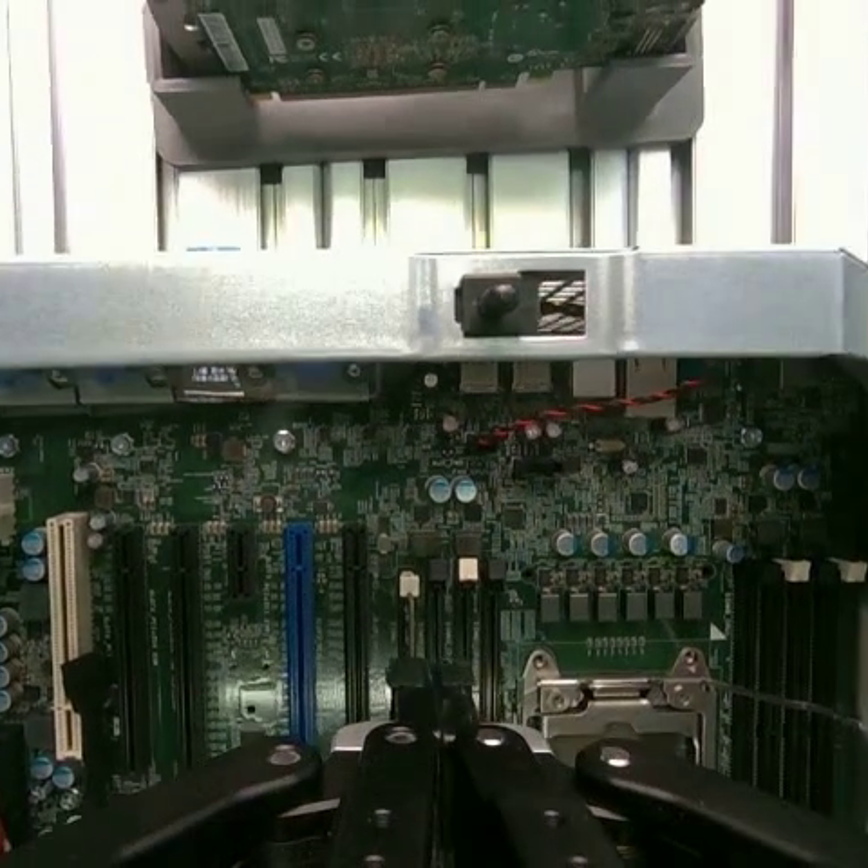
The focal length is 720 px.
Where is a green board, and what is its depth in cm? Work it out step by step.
Location: (306, 46)
Opposite edges: (212, 48), (677, 48)
Apparent size = 677 - 212 = 465 px
True size ~ 14.7 cm
Distance = focal length * true size / apparent size = 720 * 14.7 / 465 = 22.8 cm
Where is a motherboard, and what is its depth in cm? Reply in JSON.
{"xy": [299, 528], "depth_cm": 24.9}
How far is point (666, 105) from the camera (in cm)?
26.7
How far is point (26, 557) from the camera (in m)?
0.257
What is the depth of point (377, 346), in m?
0.108
